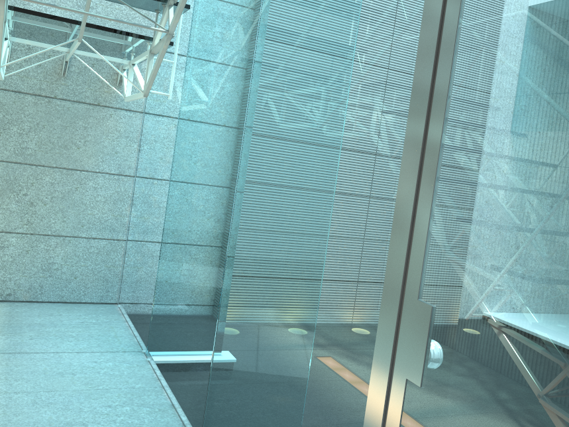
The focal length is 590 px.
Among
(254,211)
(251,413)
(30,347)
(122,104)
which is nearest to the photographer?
(251,413)

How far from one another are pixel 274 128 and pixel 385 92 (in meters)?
0.58

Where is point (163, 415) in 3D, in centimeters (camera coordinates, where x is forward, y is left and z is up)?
(231, 46, -77)

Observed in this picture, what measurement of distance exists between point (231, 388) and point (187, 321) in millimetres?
548

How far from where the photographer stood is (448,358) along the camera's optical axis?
97 cm

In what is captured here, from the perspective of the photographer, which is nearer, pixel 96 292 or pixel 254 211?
pixel 254 211

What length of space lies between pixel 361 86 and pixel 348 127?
10 centimetres

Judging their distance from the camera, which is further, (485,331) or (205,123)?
(205,123)

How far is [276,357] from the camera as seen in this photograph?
1.58m

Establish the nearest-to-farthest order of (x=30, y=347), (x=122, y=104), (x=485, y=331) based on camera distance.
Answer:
(x=485, y=331) < (x=30, y=347) < (x=122, y=104)

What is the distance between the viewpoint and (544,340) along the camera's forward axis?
0.80 metres

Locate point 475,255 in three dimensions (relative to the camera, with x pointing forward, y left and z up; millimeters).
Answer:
(930, -305, -67)

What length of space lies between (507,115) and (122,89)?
308 cm

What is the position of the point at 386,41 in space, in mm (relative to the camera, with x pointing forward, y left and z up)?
(1226, -217, 366)

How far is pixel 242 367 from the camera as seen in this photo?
1.79 metres

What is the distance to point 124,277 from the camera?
143 inches

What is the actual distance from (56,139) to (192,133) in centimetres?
132

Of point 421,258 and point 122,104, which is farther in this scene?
point 122,104

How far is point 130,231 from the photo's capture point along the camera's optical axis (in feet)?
11.9

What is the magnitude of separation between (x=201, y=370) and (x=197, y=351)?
86 millimetres

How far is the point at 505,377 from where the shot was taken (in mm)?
858

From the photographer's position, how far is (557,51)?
0.81 metres

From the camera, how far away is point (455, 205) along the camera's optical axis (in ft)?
3.22
